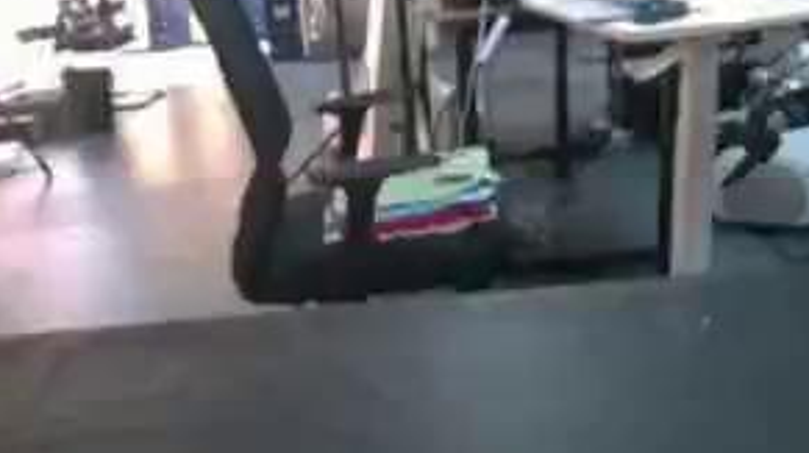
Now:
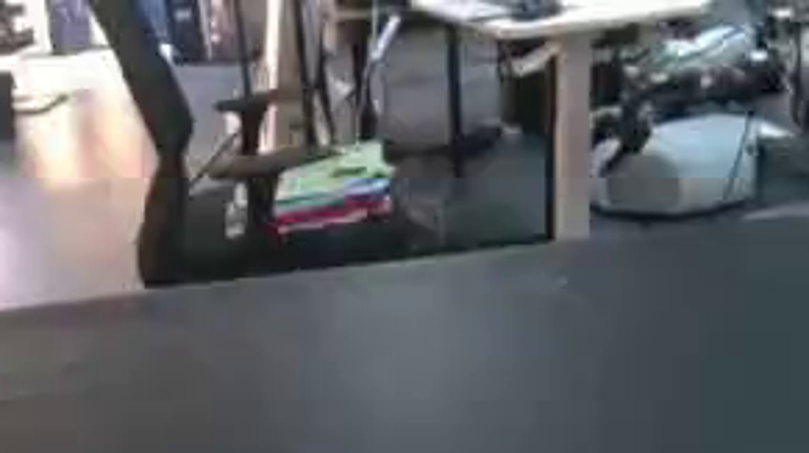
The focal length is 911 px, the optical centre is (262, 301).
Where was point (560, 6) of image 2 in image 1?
[686, 8]
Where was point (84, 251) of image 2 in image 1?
[177, 249]
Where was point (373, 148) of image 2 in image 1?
[479, 155]
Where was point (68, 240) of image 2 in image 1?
[161, 237]
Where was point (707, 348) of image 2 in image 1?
out of view
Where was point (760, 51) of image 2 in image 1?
out of view
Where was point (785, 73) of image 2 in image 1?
out of view
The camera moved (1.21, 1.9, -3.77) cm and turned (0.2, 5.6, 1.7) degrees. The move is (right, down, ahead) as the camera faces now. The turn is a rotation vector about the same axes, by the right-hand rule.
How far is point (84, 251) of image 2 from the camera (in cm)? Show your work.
In image 1: (177, 249)
Lens distortion: small
Without the rotation = (177, 249) rotated by (-0.2, -5.6, -1.7) degrees = (85, 255)
Parallax in y = 255 - 251 = 4 px, too small to triangulate
Estimated depth ≈ 325.9 cm
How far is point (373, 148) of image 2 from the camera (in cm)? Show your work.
In image 1: (479, 155)
Lens distortion: small
Without the rotation = (479, 155) rotated by (-0.2, -5.6, -1.7) degrees = (382, 156)
Parallax in x = 382 - 373 = 9 px, too small to triangulate
Estimated depth ≈ 185.6 cm
